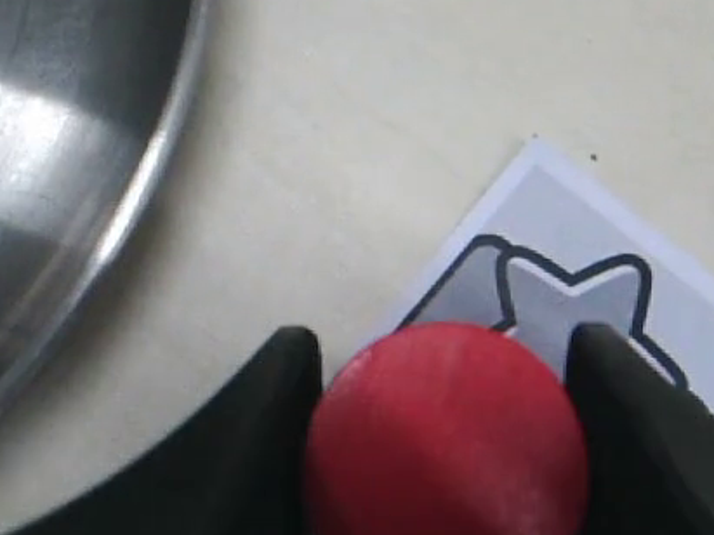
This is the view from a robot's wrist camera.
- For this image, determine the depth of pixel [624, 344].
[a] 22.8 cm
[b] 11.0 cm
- [b] 11.0 cm
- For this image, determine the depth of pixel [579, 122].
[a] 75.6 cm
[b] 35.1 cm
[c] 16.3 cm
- [c] 16.3 cm
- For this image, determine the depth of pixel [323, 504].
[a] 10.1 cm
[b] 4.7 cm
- [a] 10.1 cm
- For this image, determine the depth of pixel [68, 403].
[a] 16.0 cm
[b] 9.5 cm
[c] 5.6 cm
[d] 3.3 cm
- [a] 16.0 cm
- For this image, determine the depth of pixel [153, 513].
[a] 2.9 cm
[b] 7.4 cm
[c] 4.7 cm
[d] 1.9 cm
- [b] 7.4 cm
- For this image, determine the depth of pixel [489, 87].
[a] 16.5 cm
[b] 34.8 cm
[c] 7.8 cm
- [a] 16.5 cm
